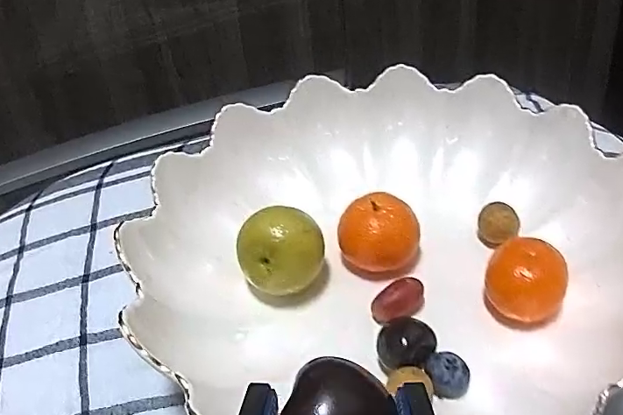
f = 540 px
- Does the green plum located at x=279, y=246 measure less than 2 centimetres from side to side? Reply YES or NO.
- NO
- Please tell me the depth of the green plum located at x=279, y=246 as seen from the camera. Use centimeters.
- That's 27.6 centimetres.
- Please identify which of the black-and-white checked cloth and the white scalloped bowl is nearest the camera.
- The black-and-white checked cloth, it seems.
